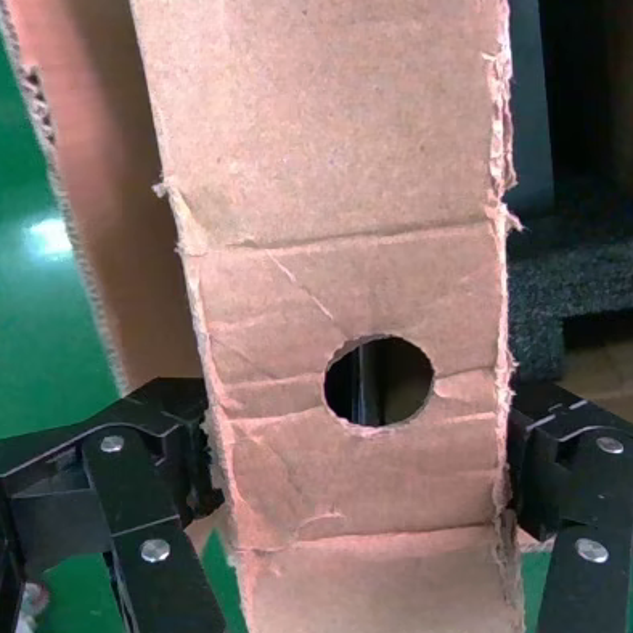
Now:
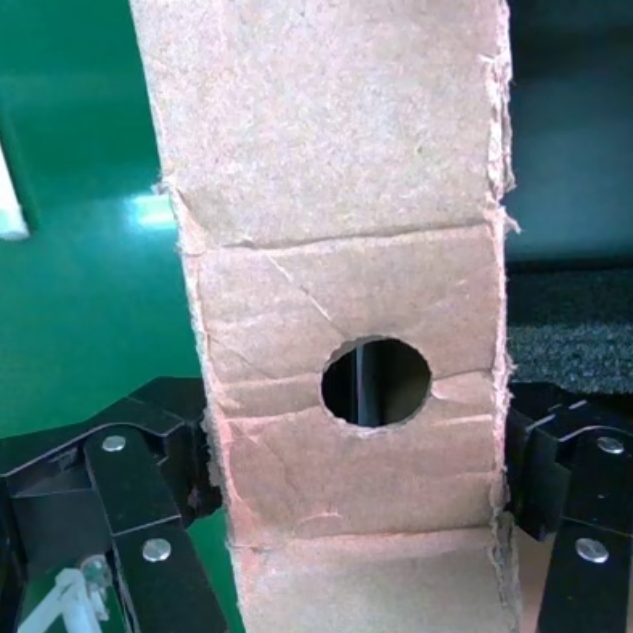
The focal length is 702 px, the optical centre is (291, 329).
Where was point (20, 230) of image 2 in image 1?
out of view
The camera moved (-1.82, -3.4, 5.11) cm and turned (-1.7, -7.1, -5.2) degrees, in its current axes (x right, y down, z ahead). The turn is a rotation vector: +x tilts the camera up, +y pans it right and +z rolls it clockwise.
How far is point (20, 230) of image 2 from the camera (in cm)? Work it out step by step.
Same point in image 1: out of view, so can't triangulate
Depth ≈ 121.2 cm
